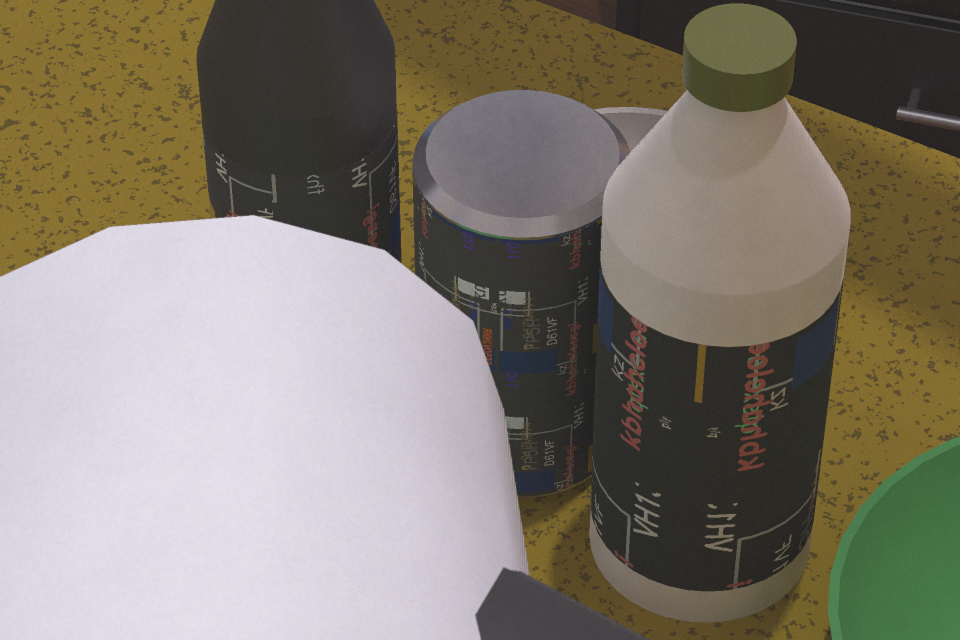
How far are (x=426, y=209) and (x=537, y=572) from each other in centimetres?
12.7

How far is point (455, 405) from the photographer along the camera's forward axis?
0.407 meters

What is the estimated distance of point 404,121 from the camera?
1.036 meters

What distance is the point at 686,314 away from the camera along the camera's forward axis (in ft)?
2.547

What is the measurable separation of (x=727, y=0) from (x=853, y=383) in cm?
137.3

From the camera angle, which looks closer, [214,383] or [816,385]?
[214,383]

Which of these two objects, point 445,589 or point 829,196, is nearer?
point 445,589

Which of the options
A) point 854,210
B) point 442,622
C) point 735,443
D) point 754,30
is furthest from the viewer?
point 854,210

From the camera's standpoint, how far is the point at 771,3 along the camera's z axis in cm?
227.1

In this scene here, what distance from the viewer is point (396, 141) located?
2.843 ft

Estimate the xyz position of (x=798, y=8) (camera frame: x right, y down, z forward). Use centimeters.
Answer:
(25.7, -25.1, 226.6)

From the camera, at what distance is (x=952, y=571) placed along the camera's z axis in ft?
2.844

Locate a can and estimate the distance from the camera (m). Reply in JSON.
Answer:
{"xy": [523, 260], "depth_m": 0.825}

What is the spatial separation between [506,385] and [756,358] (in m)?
0.103

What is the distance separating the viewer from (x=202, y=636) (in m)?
0.353

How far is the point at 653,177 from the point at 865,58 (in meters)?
1.543

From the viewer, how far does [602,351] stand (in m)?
0.821

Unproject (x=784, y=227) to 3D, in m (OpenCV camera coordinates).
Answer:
(0.083, -0.025, 0.766)
